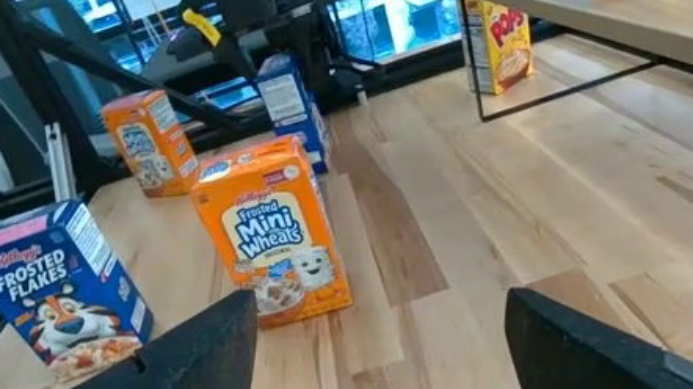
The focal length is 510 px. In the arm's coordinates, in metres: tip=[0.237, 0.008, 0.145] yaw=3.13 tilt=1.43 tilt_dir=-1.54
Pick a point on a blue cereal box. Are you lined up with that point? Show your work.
Blue cereal box: pixel (44, 269)
Where the gripper would land if lowered straight down: below the picture
Error right in the picture: about -0.237 m
Error up in the picture: about 0.196 m
Picture right, in the arm's axes = (cos(yaw), sin(yaw)) = (cos(3.13), sin(3.13)) = (-1.000, 0.012)
Picture up, in the arm's axes = (-sin(yaw), cos(yaw)) = (-0.012, -1.000)
Move = error right * picture right + error up * picture up = -0.237 * (-1.000, 0.012) + 0.196 * (-0.012, -1.000) = (0.235, -0.199) m
Goal = tip + move = (0.237, 0.008) + (0.235, -0.199) = (0.472, -0.191) m
Distance to move = sqrt(0.235^2 + (-0.199)^2) = 0.308 m
Lined up (within 0.02 m)? 0.308 >= 0.02, so no
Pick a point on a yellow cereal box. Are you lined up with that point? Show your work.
Yellow cereal box: pixel (254, 195)
Where the gripper would land if lowered straight down: below the picture
Error right in the picture: about -0.081 m
Error up in the picture: about 0.198 m
Picture right, in the arm's axes = (cos(yaw), sin(yaw)) = (cos(3.13), sin(3.13)) = (-1.000, 0.012)
Picture up, in the arm's axes = (-sin(yaw), cos(yaw)) = (-0.012, -1.000)
Move = error right * picture right + error up * picture up = -0.081 * (-1.000, 0.012) + 0.198 * (-0.012, -1.000) = (0.079, -0.199) m
Goal = tip + move = (0.237, 0.008) + (0.079, -0.199) = (0.316, -0.191) m
Distance to move = sqrt(0.079^2 + (-0.199)^2) = 0.214 m
Lined up (within 0.02 m)? 0.214 >= 0.02, so no
